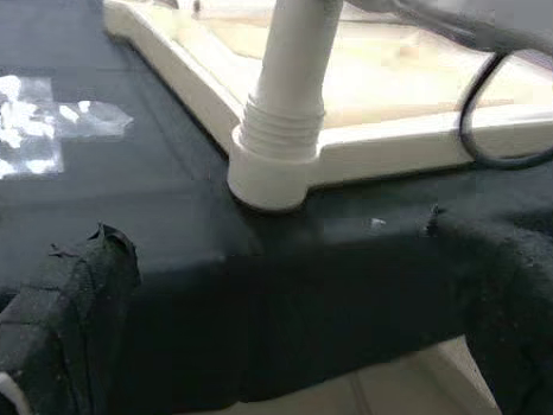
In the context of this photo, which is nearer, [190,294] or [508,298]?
[508,298]

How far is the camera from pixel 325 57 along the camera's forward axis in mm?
232

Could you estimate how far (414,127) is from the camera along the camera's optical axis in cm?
30.1

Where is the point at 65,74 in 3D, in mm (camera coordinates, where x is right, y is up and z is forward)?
(-153, 97, 338)

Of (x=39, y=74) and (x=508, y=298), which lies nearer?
(x=508, y=298)

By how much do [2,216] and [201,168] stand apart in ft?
0.351

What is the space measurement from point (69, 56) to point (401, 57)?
0.308 m

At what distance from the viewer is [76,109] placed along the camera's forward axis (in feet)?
0.987

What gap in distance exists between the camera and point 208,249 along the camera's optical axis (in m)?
0.225

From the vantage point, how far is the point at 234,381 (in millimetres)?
245

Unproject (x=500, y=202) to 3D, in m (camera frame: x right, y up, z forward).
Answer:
(0.142, 0.003, 0.313)

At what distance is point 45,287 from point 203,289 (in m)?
0.143

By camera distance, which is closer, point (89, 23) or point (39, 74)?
point (39, 74)

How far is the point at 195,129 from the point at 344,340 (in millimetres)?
160

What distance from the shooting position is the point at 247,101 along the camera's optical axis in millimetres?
251

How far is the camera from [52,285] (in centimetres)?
7.3

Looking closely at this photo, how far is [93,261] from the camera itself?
0.082 m
